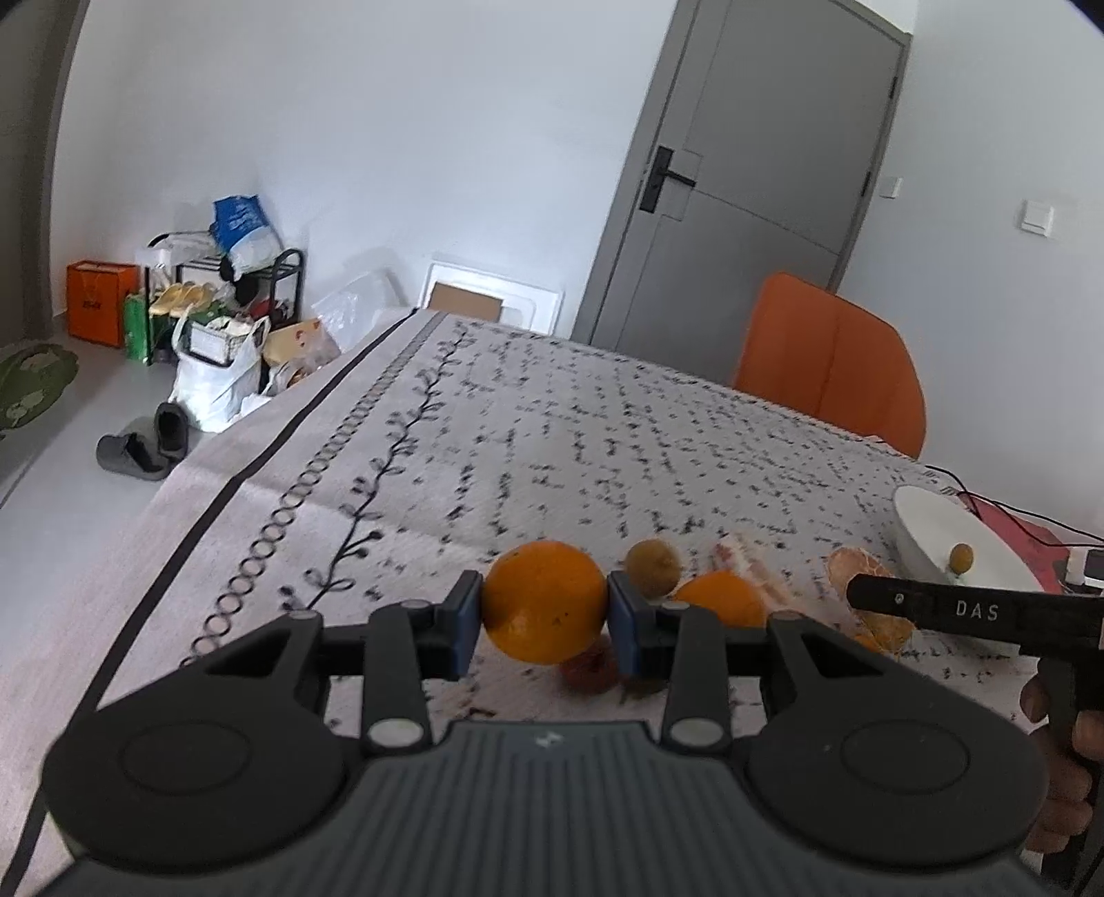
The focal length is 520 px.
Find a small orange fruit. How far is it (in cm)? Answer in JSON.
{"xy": [546, 590], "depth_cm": 12.7}
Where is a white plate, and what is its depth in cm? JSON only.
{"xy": [933, 524], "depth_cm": 36.7}
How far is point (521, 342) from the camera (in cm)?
50.0
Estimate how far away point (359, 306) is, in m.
1.488
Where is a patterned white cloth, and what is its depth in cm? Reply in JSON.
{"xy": [454, 444], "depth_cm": 30.1}
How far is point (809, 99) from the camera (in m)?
1.270
